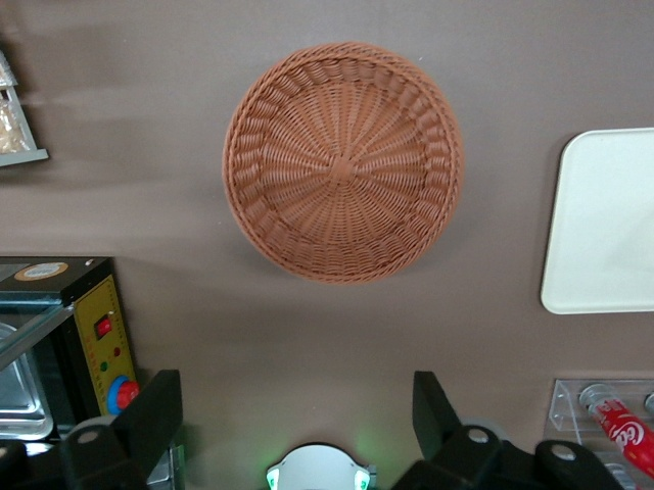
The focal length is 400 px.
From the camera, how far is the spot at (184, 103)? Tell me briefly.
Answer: The camera is 20.2 inches from the spot at (184, 103).
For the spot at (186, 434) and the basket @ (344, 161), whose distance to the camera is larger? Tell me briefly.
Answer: The spot at (186, 434) is deeper.
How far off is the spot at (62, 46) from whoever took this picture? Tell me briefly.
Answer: I'd estimate 19.4 inches.
